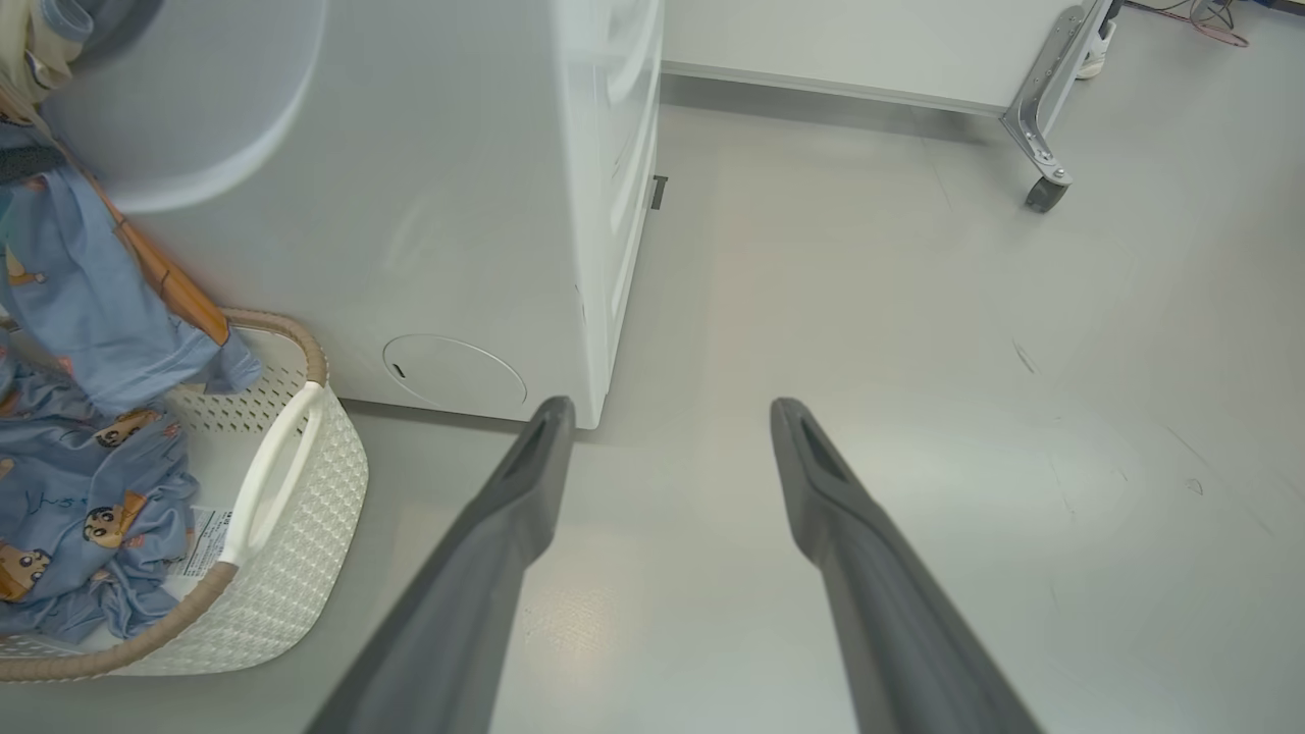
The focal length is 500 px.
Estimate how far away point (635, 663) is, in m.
0.347
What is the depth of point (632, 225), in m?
0.529
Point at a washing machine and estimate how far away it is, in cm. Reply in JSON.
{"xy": [460, 205], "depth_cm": 25.5}
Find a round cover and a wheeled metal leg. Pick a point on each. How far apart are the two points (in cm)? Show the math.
Round cover: pixel (455, 370), depth ≈ 37.2 cm
Wheeled metal leg: pixel (1046, 121), depth ≈ 78.9 cm
Offset in the image plane ≈ 90.3 cm
Depth offset = 78.9 − 37.2 = 41.7 cm
Distance = √(offset in the image plane² + depth offset²) = √(90.3² + 41.7²) = 99.5 cm
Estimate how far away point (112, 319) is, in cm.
27.5
